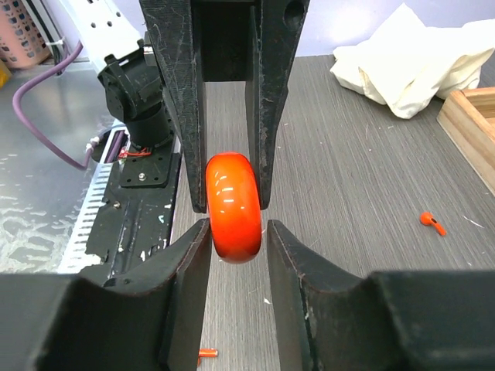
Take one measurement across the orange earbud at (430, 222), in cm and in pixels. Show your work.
Actual size ≈ 3.3 cm
Endpoints: (422, 214), (443, 235)
Size in pixels = √((443 − 422)² + (235 − 214)²) = 30 px
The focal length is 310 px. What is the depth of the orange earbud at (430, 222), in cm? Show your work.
Depth = focal length × actual size ÷ size in pixels = 310 × 3.3 ÷ 30 = 34.1 cm
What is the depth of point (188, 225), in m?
0.390
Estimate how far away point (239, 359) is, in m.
0.290
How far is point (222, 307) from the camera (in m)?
0.323
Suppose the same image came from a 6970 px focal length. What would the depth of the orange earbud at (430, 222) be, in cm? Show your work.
Depth = focal length × actual size ÷ size in pixels = 6970 × 3.3 ÷ 30 = 766.7 cm
